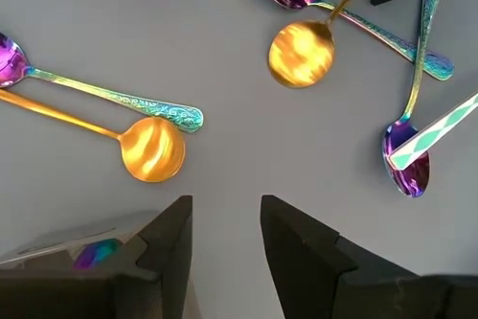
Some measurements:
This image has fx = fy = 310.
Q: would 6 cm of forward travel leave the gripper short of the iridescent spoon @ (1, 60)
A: yes
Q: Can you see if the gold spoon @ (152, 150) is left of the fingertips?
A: yes
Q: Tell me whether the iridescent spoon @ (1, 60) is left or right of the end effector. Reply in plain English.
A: That's left.
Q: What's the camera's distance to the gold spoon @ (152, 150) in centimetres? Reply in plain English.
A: I'd say 22.6 cm.
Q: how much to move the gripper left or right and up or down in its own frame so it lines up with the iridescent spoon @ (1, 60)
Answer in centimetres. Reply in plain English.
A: You'd move 14.6 cm to the left and 4.3 cm up.
